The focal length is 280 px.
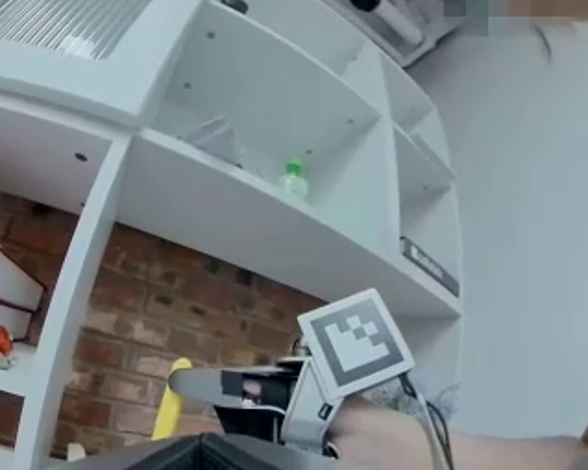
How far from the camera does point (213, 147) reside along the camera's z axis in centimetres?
29.5

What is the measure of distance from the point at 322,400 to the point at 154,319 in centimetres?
42.1

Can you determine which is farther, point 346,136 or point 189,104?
point 346,136

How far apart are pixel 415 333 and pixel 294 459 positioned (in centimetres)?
67.3

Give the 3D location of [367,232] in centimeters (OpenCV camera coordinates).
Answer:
(12.8, -0.7, 51.5)

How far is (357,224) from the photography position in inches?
21.30

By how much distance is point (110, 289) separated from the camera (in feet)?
1.418

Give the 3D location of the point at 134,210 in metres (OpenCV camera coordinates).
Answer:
(-0.238, -0.048, 0.385)

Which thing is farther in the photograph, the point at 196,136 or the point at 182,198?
the point at 182,198

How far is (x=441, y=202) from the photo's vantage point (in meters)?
0.761

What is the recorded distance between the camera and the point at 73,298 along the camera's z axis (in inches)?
6.85

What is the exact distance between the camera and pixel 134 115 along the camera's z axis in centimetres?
23.3

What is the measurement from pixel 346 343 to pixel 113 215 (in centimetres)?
35.4

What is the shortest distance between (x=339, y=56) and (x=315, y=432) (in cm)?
88.8

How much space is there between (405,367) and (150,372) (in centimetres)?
45.7

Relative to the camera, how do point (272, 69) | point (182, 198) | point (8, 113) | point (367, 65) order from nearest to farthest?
point (8, 113)
point (182, 198)
point (272, 69)
point (367, 65)

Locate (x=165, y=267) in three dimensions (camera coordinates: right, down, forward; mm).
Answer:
(-253, 59, 515)

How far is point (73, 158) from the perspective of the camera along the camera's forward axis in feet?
0.807

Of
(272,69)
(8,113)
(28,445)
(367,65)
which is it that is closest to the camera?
(28,445)

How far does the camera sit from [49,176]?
0.273 metres

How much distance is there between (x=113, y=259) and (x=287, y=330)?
1.421ft

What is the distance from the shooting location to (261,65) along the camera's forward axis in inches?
20.27

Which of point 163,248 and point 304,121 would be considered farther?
point 304,121
